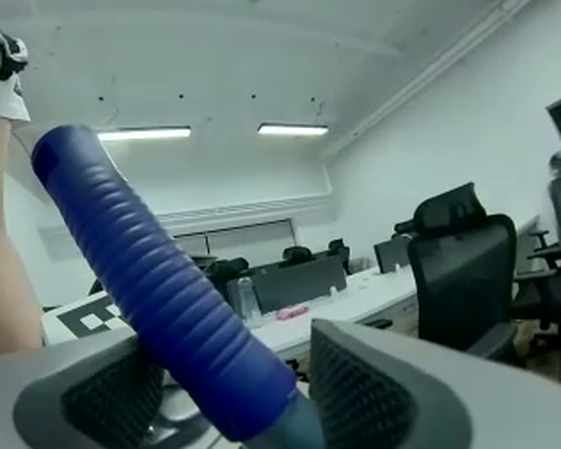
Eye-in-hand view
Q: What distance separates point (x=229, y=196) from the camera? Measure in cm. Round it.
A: Estimated at 470 centimeters.
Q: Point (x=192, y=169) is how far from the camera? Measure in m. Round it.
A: That's 4.43 meters.
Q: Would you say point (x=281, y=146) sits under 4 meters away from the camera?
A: no
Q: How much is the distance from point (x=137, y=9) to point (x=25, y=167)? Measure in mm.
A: It comes to 2931 millimeters.
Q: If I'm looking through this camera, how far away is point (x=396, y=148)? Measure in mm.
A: Approximately 4209 millimeters.
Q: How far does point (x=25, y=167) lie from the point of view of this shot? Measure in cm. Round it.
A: I'd estimate 285 centimeters.
